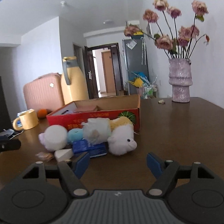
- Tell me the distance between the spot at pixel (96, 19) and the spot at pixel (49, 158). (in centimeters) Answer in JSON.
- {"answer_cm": 406.9}
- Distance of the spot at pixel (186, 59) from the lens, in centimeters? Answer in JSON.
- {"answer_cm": 53.9}
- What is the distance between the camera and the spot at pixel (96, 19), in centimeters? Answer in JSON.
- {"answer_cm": 311.1}
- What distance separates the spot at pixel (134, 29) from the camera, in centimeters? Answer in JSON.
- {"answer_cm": 49.5}
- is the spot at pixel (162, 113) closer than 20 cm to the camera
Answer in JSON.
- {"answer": false}
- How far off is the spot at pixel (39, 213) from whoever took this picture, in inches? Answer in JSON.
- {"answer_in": 1.4}
